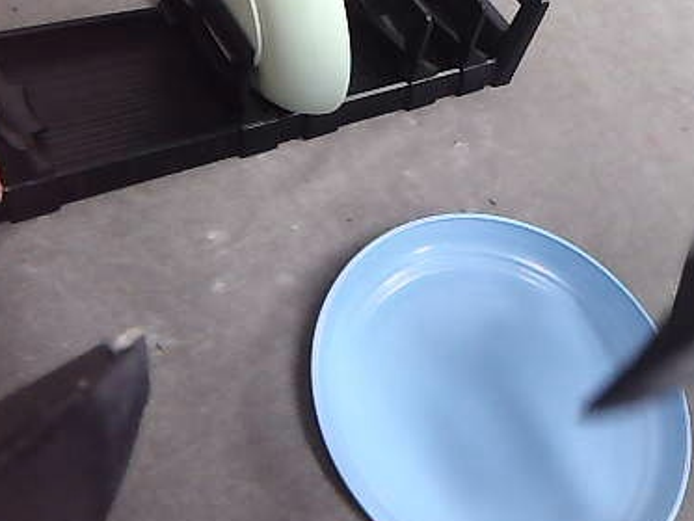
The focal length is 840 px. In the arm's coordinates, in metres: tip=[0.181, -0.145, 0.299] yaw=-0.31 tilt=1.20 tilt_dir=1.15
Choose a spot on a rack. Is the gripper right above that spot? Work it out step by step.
Rack: pixel (192, 92)
Spot straight below the gripper: below the image
Gap right in the image ≈ -0.097 m
Gap up in the image ≈ 0.321 m
Image right, in the arm's axes = (cos(yaw), sin(yaw)) = (cos(-0.31), sin(-0.31)) = (0.952, -0.305)
Image up, in the arm's axes = (-sin(yaw), cos(yaw)) = (0.305, 0.952)
Move = gap right × image right + gap up × image up = -0.097 × (0.952, -0.305) + 0.321 × (0.305, 0.952) = (0.006, 0.335) m
Target = tip + move = (0.181, -0.145) + (0.006, 0.335) = (0.187, 0.190) m
Distance to move = √(0.006² + 0.335²) = 0.335 m
Lined up (within 0.02 m)? 0.335 ≥ 0.02, so no
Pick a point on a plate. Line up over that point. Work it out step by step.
Plate: pixel (501, 397)
Spot straight below the gripper: below the image
Gap right in the image ≈ 0.096 m
Gap up in the image ≈ 0.162 m
Image right, in the arm's axes = (cos(yaw), sin(yaw)) = (cos(-0.31), sin(-0.31)) = (0.952, -0.305)
Image up, in the arm's axes = (-sin(yaw), cos(yaw)) = (0.305, 0.952)
Move = gap right × image right + gap up × image up = 0.096 × (0.952, -0.305) + 0.162 × (0.305, 0.952) = (0.141, 0.125) m
Target = tip + move = (0.181, -0.145) + (0.141, 0.125) = (0.322, -0.020) m
Distance to move = √(0.141² + 0.125²) = 0.188 m
Lined up already (within 0.02 m)? 0.188 ≥ 0.02, so no
